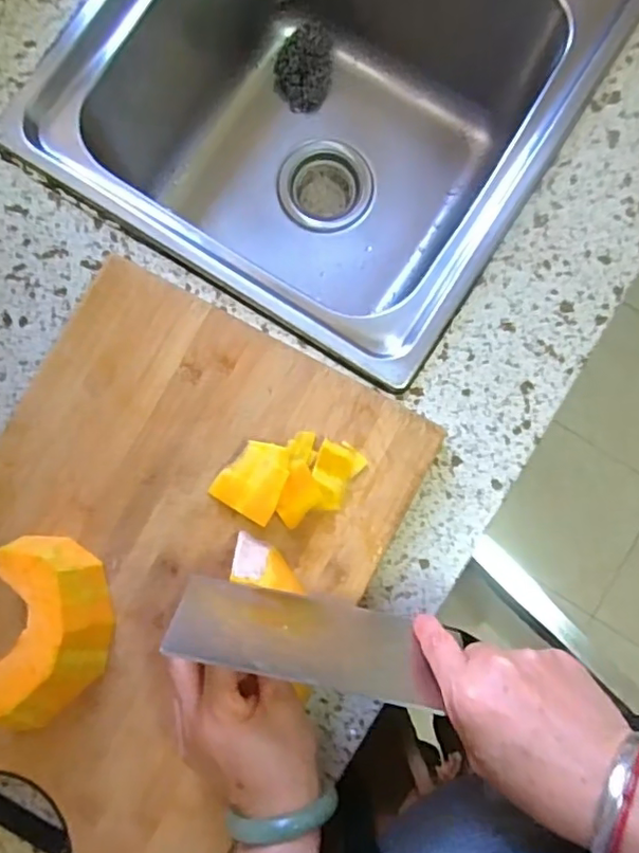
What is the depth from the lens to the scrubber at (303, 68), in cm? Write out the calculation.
Edge pixels: (303, 22), (303, 114)
Physical size across the line of sight ≈ 10.7 cm
Size in the image = 114 - 22 = 92 px
Focal length ≈ 620 px
Depth = focal length × physical size / size in the image = 620 × 10.7 / 92 = 72.1 cm
